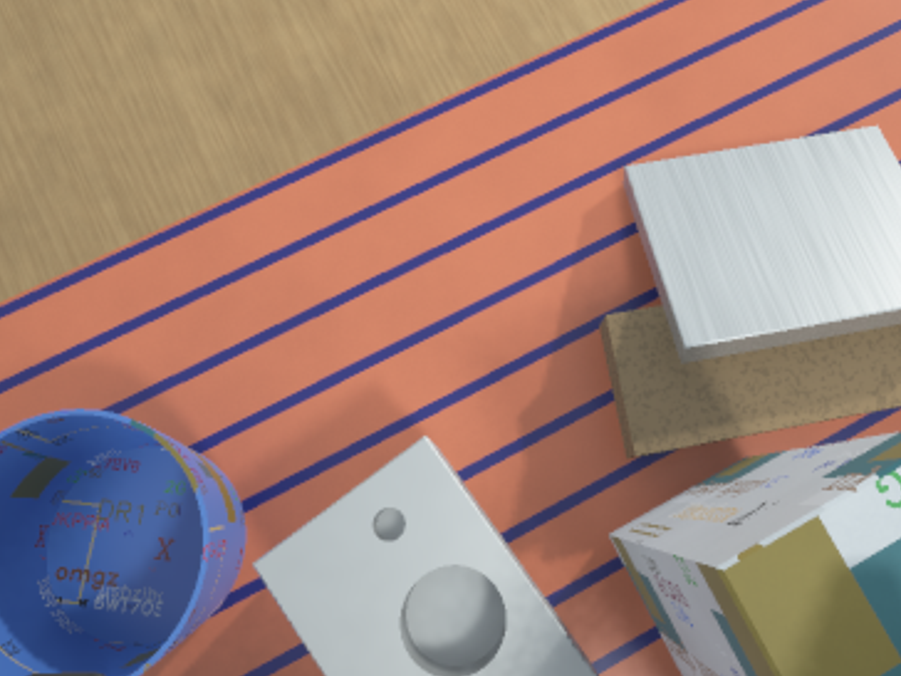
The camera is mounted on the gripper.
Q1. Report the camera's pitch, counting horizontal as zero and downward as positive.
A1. About 80°.

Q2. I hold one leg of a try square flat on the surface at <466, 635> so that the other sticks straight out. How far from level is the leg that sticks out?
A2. About 90°.

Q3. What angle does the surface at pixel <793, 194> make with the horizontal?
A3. About 21°.

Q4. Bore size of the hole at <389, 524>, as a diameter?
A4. About 0.8 centimetres.

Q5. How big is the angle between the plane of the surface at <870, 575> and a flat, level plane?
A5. About 0°.

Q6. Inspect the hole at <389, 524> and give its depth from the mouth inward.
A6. About 0.8 centimetres.

